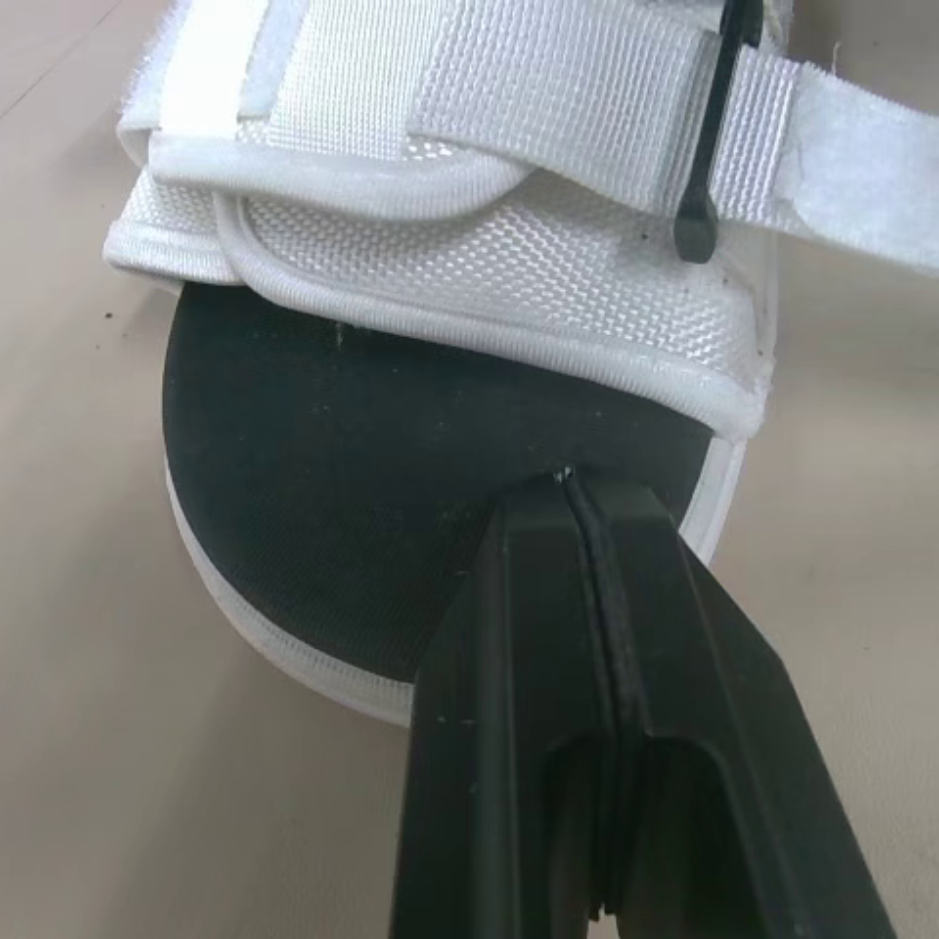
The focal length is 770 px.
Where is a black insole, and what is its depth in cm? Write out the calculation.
Position in the image: (343, 458)
Endpoints: (364, 667), (449, 350)
Size in pixels = √((449 - 364)² + (667 - 350)²) = 328 px
Real size ≈ 4.2 cm
Distance = focal length · real size / size in pixels = 770 · 4.2 / 328 = 9.9 cm
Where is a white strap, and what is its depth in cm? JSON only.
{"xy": [585, 89], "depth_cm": 8.7}
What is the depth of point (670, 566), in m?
0.07
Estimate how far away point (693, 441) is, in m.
0.10
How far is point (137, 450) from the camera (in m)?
0.14
